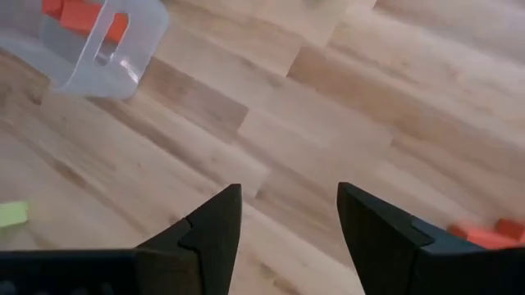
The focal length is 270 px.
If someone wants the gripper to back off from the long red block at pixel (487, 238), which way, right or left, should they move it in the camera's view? Left
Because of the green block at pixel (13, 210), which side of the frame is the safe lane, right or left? Right
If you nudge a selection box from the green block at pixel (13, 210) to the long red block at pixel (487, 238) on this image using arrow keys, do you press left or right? Right
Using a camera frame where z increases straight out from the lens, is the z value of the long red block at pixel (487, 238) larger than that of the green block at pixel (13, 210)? No
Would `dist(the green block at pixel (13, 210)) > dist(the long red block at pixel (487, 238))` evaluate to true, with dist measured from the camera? Yes
